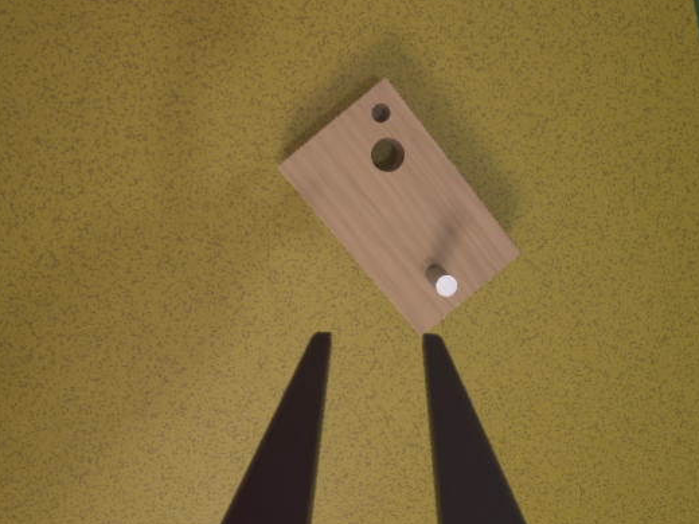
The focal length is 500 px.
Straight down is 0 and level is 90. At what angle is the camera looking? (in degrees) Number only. 13
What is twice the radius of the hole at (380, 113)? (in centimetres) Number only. 1.0
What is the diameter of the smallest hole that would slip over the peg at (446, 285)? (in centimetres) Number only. 1.1
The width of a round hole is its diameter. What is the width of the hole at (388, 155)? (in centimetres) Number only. 1.8
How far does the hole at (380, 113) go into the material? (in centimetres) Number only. 1.5
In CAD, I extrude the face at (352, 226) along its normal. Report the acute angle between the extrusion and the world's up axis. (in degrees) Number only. 0
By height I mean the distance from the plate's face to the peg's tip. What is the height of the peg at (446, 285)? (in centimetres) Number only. 2.5
